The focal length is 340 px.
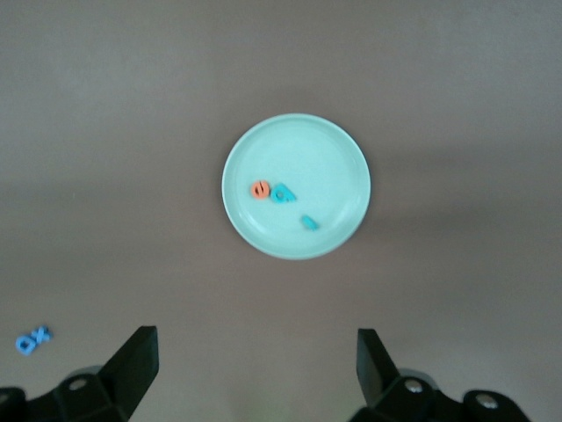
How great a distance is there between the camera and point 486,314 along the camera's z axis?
0.539 metres

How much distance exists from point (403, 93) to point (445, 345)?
41.0 cm

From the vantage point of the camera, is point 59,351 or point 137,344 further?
point 59,351

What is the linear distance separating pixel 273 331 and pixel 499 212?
0.387m

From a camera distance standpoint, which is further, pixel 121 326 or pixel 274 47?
pixel 121 326

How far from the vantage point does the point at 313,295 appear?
0.532 metres

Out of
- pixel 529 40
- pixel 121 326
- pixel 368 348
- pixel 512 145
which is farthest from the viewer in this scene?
pixel 121 326

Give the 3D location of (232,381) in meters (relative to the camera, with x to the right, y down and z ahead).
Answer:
(-0.088, 0.293, 0.587)

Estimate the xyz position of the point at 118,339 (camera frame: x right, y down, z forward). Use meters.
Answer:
(-0.275, 0.212, 0.562)

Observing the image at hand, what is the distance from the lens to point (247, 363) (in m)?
0.574

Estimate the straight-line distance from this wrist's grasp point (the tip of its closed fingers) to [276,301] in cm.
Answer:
38.2

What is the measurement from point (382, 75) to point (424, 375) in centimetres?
49.2

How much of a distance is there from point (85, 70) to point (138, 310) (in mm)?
359

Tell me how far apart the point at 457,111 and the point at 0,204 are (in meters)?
0.657

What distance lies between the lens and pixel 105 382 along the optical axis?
0.369 ft

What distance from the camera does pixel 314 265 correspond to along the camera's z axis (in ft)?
1.693

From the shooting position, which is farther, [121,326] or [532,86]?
[121,326]

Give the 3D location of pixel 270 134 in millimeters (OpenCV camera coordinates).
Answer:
(-17, -102, 449)

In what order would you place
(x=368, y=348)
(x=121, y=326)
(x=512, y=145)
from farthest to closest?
1. (x=121, y=326)
2. (x=512, y=145)
3. (x=368, y=348)

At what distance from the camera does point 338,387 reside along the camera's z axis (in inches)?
23.15

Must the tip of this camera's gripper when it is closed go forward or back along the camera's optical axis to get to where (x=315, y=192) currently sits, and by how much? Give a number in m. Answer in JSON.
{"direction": "forward", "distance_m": 0.314}

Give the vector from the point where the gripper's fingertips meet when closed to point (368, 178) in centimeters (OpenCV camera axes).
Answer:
(12.3, -10.5, 28.3)

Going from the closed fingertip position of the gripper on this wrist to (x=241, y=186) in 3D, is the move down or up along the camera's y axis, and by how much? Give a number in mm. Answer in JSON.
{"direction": "up", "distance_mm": 95}

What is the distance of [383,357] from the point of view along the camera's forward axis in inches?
4.80

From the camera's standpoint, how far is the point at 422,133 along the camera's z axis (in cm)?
45.4

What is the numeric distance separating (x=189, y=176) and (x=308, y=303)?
10.50 inches

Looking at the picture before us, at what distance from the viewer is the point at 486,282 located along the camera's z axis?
522mm
